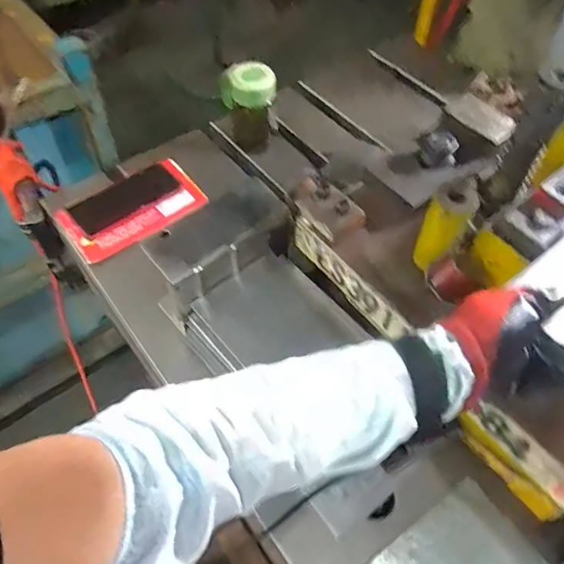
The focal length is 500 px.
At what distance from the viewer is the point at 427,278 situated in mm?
521

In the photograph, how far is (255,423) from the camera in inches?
11.73

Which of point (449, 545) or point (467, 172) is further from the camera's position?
point (467, 172)

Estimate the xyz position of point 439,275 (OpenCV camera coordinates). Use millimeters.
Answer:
(161, -7, 512)

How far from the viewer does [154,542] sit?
0.852 ft

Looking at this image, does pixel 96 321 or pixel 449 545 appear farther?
pixel 96 321

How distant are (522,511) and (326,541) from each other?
20.5 centimetres

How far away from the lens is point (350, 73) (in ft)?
3.03

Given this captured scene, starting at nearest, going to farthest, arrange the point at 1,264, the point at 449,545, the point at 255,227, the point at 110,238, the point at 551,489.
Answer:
1. the point at 551,489
2. the point at 449,545
3. the point at 255,227
4. the point at 110,238
5. the point at 1,264

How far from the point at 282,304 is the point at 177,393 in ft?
1.12

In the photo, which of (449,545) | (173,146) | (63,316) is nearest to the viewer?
(449,545)

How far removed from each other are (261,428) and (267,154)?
2.095 ft

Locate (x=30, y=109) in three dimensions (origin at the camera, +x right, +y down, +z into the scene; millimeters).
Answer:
(-461, -317, 923)

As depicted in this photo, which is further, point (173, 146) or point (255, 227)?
point (173, 146)

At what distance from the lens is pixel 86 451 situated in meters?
0.25

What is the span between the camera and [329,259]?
569 millimetres

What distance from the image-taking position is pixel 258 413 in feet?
0.99

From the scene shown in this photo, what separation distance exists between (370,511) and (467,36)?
908 mm

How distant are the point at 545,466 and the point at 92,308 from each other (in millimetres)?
1254

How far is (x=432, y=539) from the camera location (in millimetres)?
509

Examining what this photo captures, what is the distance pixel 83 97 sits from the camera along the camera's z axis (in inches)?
38.81

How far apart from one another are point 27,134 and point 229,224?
0.68 m

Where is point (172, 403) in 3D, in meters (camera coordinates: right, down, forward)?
(-0.064, 0.071, 0.294)
